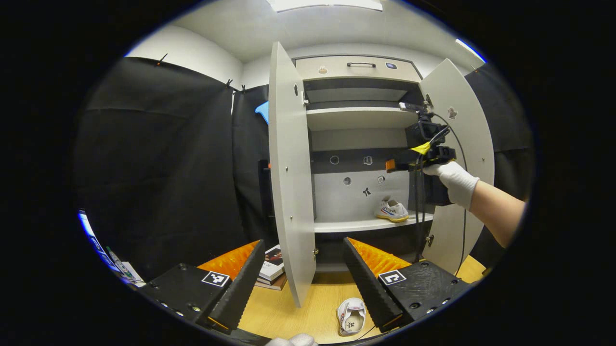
Is point (281,106) or is point (378,222) the farther one from the camera?
A. point (378,222)
B. point (281,106)
A. point (378,222)

What's the camera depth reading for point (228,107)?
A. 90.2 cm
B. 218.4 cm
C. 140.3 cm
D. 57.9 cm
A. 90.2 cm

Point (197,168) or point (279,123): which one is farther away from the camera?
A. point (197,168)
B. point (279,123)
A. point (197,168)

Estimate how far from the lens point (281,234) is.
A. 21.2 cm
B. 170.6 cm
C. 42.5 cm
D. 85.2 cm
A. 21.2 cm

If I'm looking through this camera, how far away is point (385,177)?
A. 38.2 cm
B. 66.6 cm
C. 21.9 cm
D. 12.6 cm
B. 66.6 cm

Give the 3D distance separating point (228,107) and point (279,123).
A. 45.5 cm
B. 203.7 cm
C. 96.3 cm
C. 96.3 cm

Straight-line distance, point (385,177) to point (197,168)?
A. 180.8 cm
B. 98.4 cm
B. 98.4 cm

